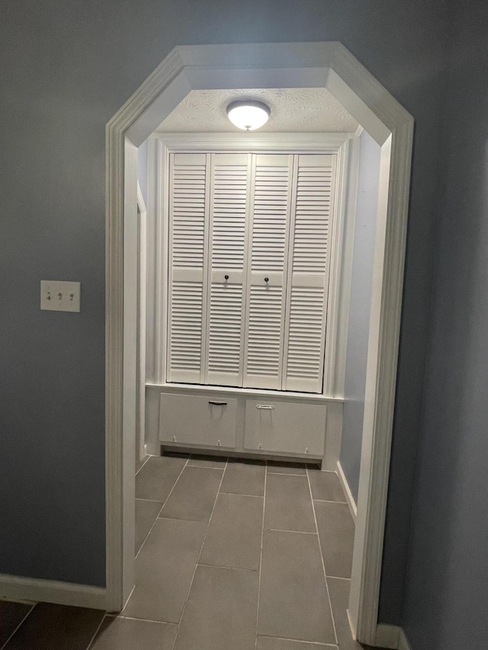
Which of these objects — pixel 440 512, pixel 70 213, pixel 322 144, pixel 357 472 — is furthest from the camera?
pixel 322 144

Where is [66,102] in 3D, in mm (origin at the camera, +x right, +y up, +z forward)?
(-656, 824, 1389)

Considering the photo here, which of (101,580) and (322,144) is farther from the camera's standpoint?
(322,144)

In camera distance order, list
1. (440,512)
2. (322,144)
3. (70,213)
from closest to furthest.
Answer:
(440,512) → (70,213) → (322,144)

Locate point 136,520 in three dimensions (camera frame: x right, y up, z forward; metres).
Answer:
(-0.63, -1.15, 2.20)

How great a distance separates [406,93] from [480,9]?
267 mm

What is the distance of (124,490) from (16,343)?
0.74 metres

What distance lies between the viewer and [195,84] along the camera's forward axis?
142 cm

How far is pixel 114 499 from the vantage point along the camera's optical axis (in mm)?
1517

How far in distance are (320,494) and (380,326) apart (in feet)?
5.37

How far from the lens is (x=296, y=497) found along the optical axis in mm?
2484

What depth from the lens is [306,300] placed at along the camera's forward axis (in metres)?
2.86

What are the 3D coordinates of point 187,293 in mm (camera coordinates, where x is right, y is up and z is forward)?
(-447, 246, 2953)

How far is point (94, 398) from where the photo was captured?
4.91 feet

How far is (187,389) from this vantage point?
2943mm

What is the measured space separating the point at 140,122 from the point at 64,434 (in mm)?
1249

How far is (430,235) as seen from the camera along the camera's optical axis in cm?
130

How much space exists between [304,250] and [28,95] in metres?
1.92

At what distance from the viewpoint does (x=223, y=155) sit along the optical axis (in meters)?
2.81

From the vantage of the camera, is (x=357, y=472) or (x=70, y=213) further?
(x=357, y=472)

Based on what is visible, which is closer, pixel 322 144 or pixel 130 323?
pixel 130 323

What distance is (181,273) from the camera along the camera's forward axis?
293 cm

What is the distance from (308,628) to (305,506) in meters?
0.89
